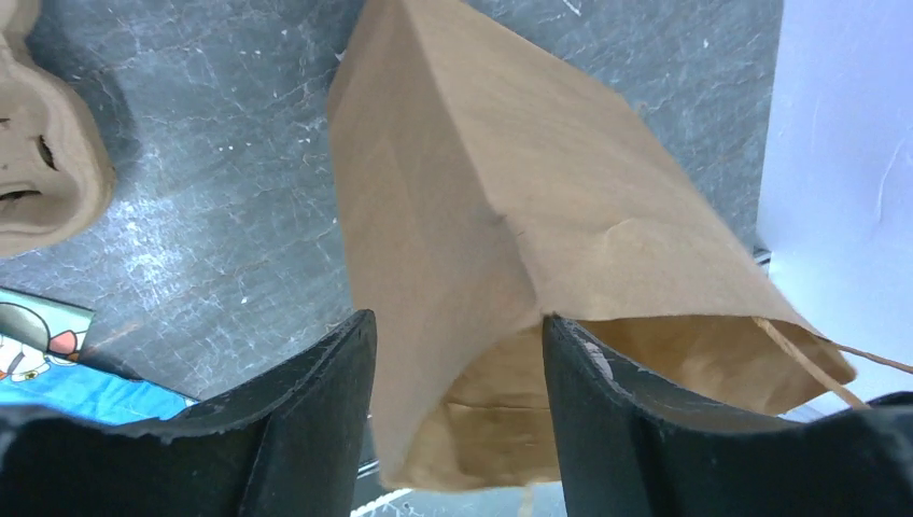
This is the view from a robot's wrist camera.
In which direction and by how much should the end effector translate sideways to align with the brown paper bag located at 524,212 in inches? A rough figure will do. Should be 1 inch right.
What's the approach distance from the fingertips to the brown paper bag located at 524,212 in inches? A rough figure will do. 2 inches or so.
